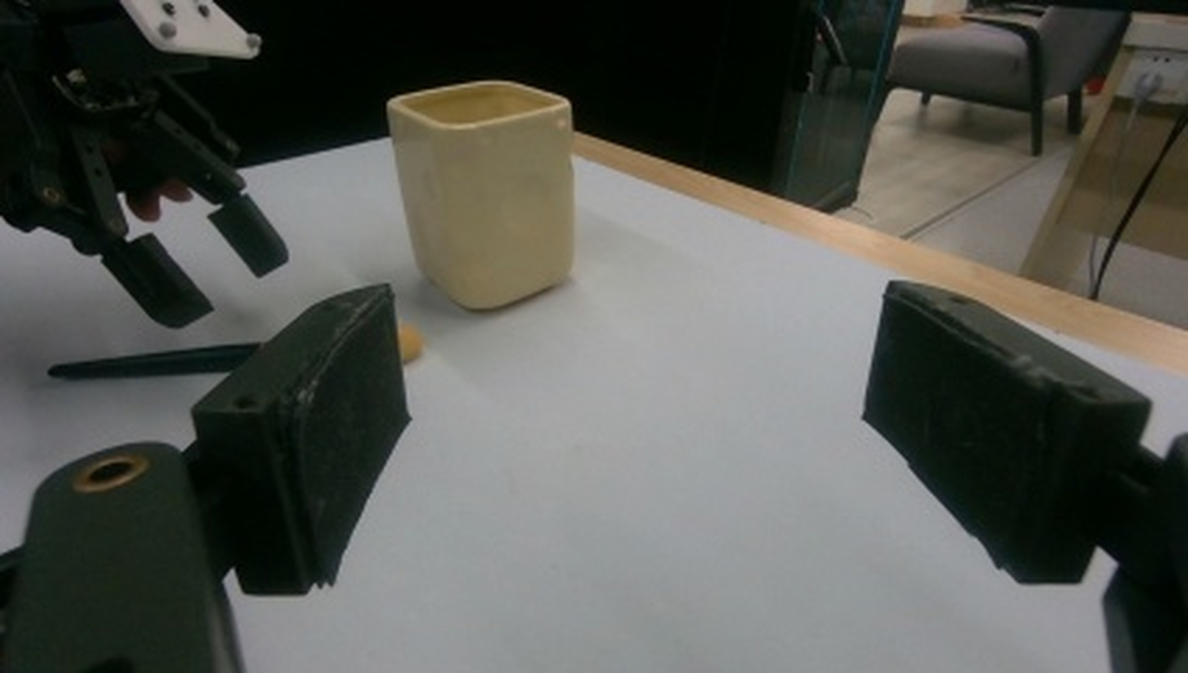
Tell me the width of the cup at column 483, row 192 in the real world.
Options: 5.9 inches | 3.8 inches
3.8 inches
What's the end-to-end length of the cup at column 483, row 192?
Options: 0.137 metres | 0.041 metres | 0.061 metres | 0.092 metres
0.137 metres
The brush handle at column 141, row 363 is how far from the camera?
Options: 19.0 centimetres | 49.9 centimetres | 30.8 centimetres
30.8 centimetres
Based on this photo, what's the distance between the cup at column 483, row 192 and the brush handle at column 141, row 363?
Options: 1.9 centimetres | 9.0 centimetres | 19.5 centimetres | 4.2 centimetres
19.5 centimetres
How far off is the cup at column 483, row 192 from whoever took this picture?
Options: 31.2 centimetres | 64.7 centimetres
31.2 centimetres
